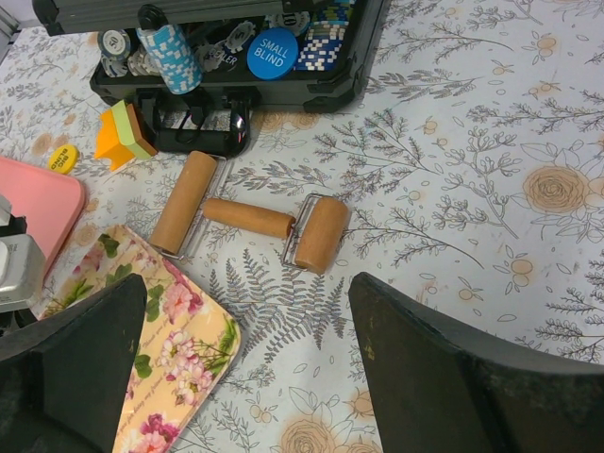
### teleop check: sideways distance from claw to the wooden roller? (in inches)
right by 0.1 inches

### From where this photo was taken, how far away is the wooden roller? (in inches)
14.4 inches

